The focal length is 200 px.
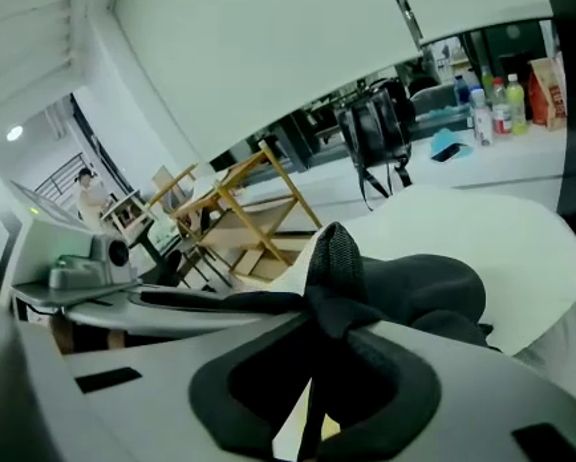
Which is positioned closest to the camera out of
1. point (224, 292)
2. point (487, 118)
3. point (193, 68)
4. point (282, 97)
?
point (487, 118)

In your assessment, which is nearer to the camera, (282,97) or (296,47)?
(296,47)

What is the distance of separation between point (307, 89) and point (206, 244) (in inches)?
34.90

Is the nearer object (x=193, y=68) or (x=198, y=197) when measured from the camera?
(x=198, y=197)

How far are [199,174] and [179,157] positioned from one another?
8.49 inches

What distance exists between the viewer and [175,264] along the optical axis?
3.720ft

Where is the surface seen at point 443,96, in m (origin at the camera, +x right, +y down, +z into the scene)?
(0.980, -0.865, 0.877)

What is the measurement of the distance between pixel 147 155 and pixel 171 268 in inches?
54.14

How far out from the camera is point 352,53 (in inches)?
22.00

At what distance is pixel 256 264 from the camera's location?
1342 mm

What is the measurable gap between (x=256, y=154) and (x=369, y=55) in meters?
0.56

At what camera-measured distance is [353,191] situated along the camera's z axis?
81.8cm

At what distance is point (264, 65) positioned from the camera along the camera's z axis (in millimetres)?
771

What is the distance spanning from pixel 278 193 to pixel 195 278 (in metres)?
1.25

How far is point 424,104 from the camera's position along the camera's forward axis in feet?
3.21

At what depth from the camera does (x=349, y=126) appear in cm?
68.4

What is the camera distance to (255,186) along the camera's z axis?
1.58 meters

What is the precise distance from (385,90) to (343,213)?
1.847 ft

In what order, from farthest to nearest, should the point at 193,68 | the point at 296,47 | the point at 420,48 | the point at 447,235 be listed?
the point at 193,68
the point at 296,47
the point at 420,48
the point at 447,235

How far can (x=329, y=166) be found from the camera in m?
1.05

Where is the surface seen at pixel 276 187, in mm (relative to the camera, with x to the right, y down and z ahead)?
(-76, -276, 1275)

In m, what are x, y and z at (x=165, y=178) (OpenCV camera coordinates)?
(-1.239, -0.494, 1.860)

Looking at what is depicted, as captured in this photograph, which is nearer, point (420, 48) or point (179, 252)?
point (420, 48)
